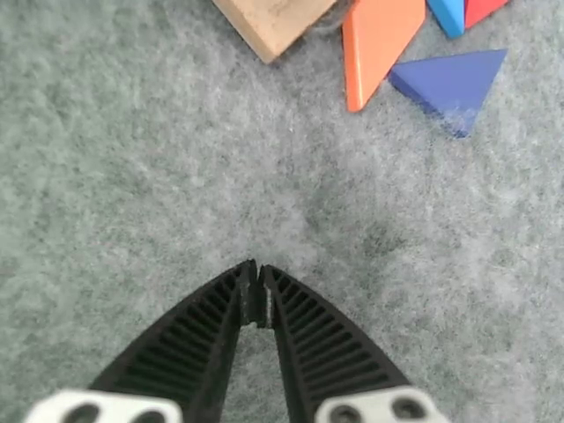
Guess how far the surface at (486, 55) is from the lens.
~16.9 centimeters
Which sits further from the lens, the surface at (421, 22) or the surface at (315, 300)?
the surface at (421, 22)
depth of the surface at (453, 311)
~17.7 centimeters
